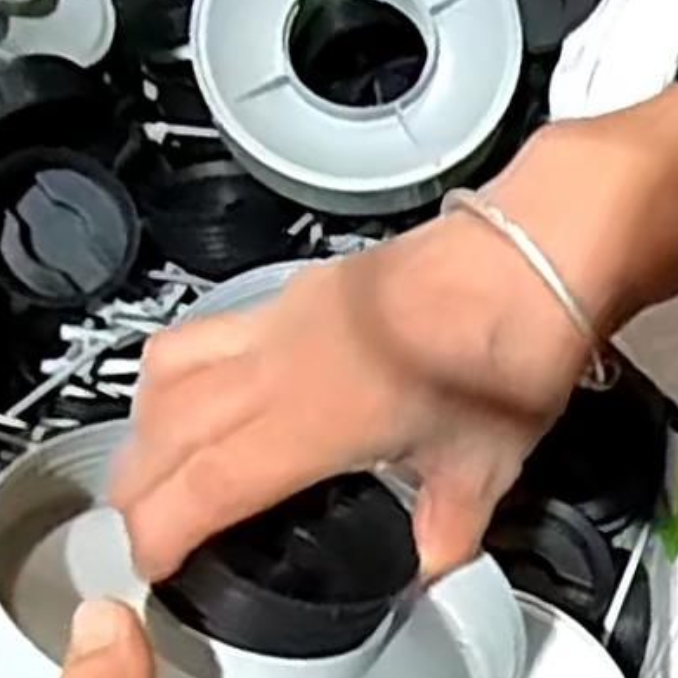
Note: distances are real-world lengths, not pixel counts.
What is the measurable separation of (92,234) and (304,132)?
0.416 ft

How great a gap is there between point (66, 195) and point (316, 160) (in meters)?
0.14

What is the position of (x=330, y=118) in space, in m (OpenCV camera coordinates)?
(-0.002, -0.106, 0.596)

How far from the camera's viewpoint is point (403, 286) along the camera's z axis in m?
0.30

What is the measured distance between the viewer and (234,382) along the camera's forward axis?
0.988ft

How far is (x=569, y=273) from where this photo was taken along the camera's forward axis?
295 mm

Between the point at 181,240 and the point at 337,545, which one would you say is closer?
the point at 337,545

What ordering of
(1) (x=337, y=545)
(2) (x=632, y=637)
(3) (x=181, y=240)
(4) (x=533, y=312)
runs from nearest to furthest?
1. (4) (x=533, y=312)
2. (1) (x=337, y=545)
3. (2) (x=632, y=637)
4. (3) (x=181, y=240)

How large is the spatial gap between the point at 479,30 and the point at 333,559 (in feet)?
1.09

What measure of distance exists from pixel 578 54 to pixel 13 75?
278 millimetres

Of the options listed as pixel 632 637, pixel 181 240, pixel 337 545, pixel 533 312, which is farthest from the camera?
pixel 181 240

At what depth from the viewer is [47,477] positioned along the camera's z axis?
1.209ft

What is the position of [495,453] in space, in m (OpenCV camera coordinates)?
(0.041, 0.030, 0.308)

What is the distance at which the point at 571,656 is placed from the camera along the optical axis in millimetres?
477

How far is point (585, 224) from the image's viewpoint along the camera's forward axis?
29.7 cm

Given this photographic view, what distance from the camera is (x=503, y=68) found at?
0.59 m

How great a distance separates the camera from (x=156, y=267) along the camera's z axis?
0.65 m

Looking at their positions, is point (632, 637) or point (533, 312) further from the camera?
point (632, 637)

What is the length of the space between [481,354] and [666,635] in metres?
0.27

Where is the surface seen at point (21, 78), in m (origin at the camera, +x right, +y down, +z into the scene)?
(-0.153, -0.126, 0.627)

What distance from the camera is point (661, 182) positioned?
0.30 meters
